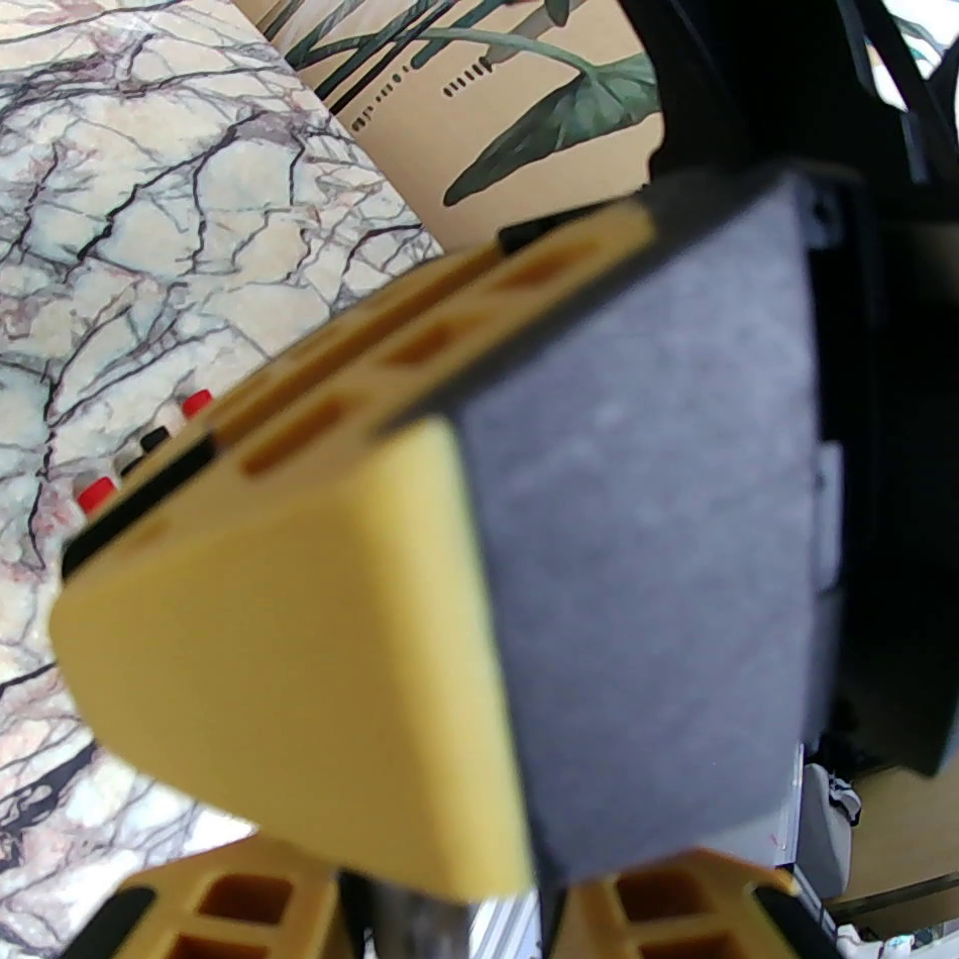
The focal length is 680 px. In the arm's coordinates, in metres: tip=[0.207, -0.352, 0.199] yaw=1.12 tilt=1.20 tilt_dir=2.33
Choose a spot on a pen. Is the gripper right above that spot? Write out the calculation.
Pen: pixel (421, 958)
Spot straight below the gripper: (88, 822)
Error right in the picture ≈ -0.003 m
Error up in the picture ≈ -0.023 m
Picture right, in the arm's axes = (cos(yaw), sin(yaw)) = (cos(1.12), sin(1.12)) = (0.436, 0.900)
Picture up, in the arm's axes = (-sin(yaw), cos(yaw)) = (-0.900, 0.436)
Move = error right × picture right + error up × picture up = -0.003 × (0.436, 0.900) + (-0.023) × (-0.900, 0.436) = (0.019, -0.013) m
New position = tip + move = (0.207, -0.352) + (0.019, -0.013) = (0.226, -0.365) m
Length of the move = √(0.019² + (-0.013)²) = 0.023 m
Lined up (within 0.02 m)? 0.023 ≥ 0.02, so no
